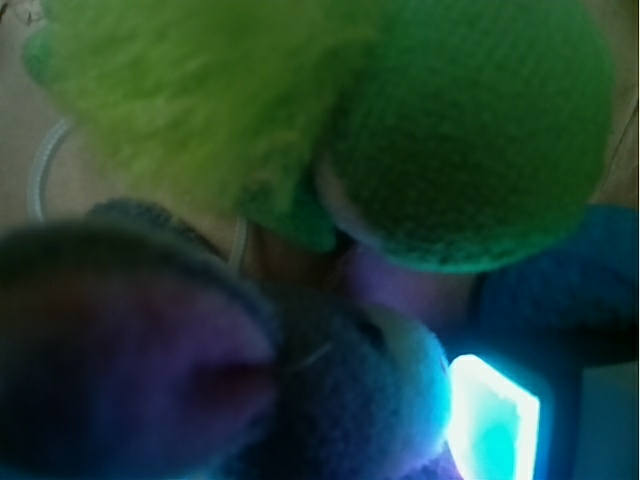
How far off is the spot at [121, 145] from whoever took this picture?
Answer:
The depth is 0.029 metres.
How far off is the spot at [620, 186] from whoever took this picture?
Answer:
The depth is 0.063 metres.
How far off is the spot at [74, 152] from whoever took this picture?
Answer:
The depth is 0.058 metres.
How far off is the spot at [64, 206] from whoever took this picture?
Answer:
The depth is 0.060 metres.
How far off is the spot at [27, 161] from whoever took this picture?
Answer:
The depth is 0.058 metres.
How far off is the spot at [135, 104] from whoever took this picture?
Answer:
The depth is 0.027 metres.
